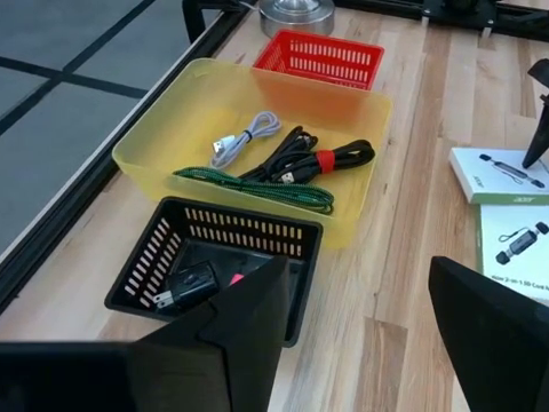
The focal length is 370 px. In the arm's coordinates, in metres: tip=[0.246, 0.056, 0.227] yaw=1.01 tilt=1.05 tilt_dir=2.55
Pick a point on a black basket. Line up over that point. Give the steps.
Black basket: pixel (197, 232)
Going straight down, the gripper lands: below the image
Offset right in the image ≈ -0.131 m
Offset up in the image ≈ 0.162 m
Image right, in the arm's axes = (cos(yaw), sin(yaw)) = (cos(1.01), sin(1.01)) = (0.532, 0.847)
Image up, in the arm's axes = (-sin(yaw), cos(yaw)) = (-0.847, 0.532)
Move = offset right × image right + offset up × image up = -0.131 × (0.532, 0.847) + 0.162 × (-0.847, 0.532) = (-0.207, -0.025) m
Goal = tip + move = (0.246, 0.056) + (-0.207, -0.025) = (0.039, 0.031) m
Distance to move = √((-0.207)² + (-0.025)²) = 0.209 m
Lined up already (within 0.02 m)? 0.209 ≥ 0.02, so no
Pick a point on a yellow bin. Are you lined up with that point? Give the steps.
Yellow bin: pixel (207, 107)
Going straight down, the gripper lands: below the image
Offset right in the image ≈ -0.161 m
Offset up in the image ≈ 0.360 m
Image right, in the arm's axes = (cos(yaw), sin(yaw)) = (cos(1.01), sin(1.01)) = (0.532, 0.847)
Image up, in the arm's axes = (-sin(yaw), cos(yaw)) = (-0.847, 0.532)
Move = offset right × image right + offset up × image up = -0.161 × (0.532, 0.847) + 0.360 × (-0.847, 0.532) = (-0.391, 0.055) m
Goal = tip + move = (0.246, 0.056) + (-0.391, 0.055) = (-0.145, 0.111) m
Distance to move = √((-0.391)² + 0.055²) = 0.395 m
Lined up (within 0.02 m)? 0.395 ≥ 0.02, so no
